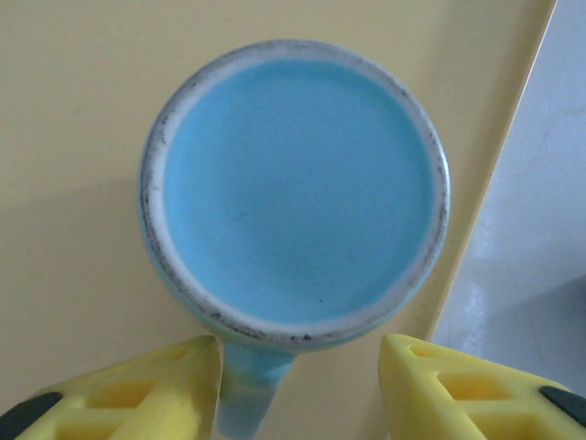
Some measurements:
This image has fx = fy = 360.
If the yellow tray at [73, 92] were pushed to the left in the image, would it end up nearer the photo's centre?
no
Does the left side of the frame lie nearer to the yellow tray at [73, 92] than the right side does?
yes
